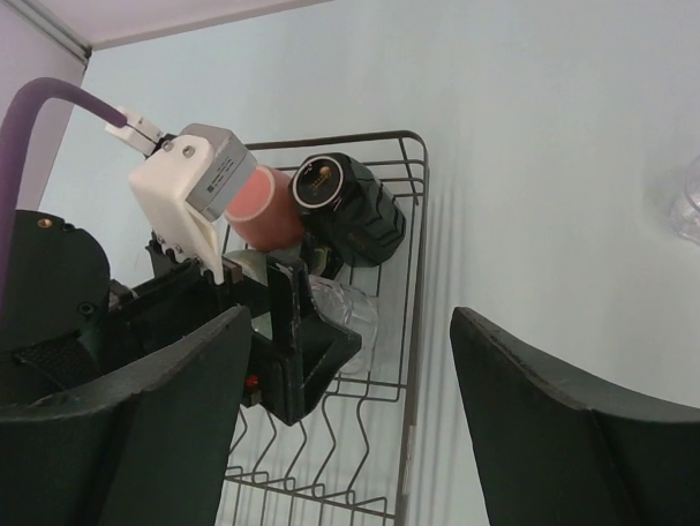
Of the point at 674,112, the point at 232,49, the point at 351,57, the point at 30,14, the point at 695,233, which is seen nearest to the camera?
the point at 695,233

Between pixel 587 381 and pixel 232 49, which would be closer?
pixel 587 381

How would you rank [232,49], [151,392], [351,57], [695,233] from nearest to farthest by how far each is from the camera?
[151,392]
[695,233]
[351,57]
[232,49]

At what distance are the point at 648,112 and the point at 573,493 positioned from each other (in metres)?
0.464

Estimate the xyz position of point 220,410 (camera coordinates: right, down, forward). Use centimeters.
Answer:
(-3.4, 3.8, 11.8)

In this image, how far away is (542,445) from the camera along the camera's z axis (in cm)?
7.8

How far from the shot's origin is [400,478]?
0.404m

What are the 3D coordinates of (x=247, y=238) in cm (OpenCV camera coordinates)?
(-9.6, -2.3, 42.2)

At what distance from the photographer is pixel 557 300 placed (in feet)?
1.310

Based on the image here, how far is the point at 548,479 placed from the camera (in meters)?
0.076

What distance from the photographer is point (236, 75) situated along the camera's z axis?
25.28 inches

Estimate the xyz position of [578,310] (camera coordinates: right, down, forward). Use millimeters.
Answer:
(200, 42, 390)

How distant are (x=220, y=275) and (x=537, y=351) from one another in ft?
0.554

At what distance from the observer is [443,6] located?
54.8 cm

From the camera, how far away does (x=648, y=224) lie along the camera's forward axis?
1.281 ft

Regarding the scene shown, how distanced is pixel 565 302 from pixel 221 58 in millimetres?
578

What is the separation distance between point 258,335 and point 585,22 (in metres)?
0.477

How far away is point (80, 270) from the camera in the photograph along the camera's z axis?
6.21 inches

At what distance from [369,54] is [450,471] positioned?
482mm

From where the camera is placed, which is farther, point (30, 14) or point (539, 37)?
point (30, 14)

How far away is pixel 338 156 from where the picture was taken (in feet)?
1.217

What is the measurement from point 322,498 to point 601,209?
374 mm
